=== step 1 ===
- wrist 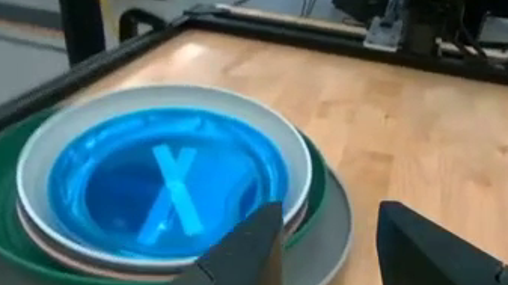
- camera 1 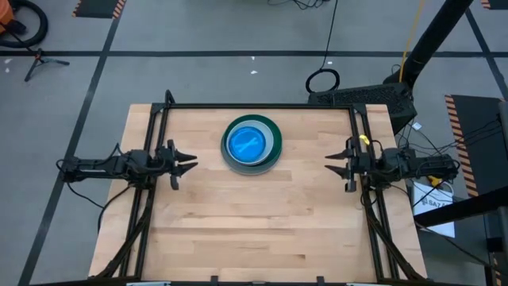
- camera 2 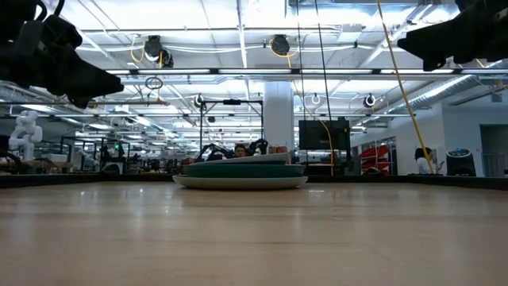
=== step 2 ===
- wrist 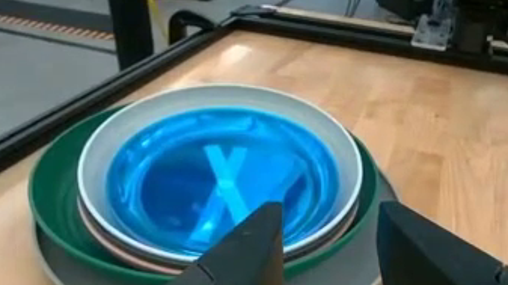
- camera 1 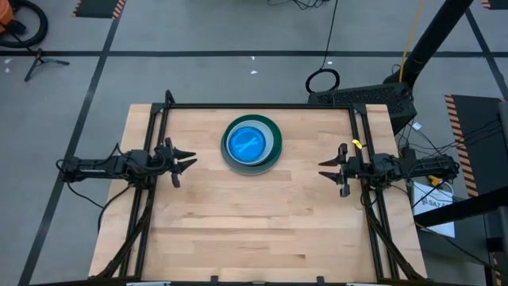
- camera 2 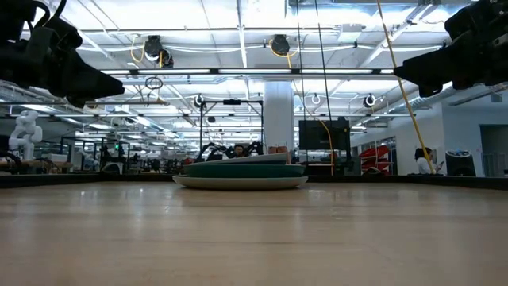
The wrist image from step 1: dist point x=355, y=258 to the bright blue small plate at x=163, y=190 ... 14.3 cm.
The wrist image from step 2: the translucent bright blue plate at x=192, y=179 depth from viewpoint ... 35.2 cm.
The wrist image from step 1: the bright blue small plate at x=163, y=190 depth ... 34.0 cm.
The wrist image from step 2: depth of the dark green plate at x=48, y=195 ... 34.5 cm.
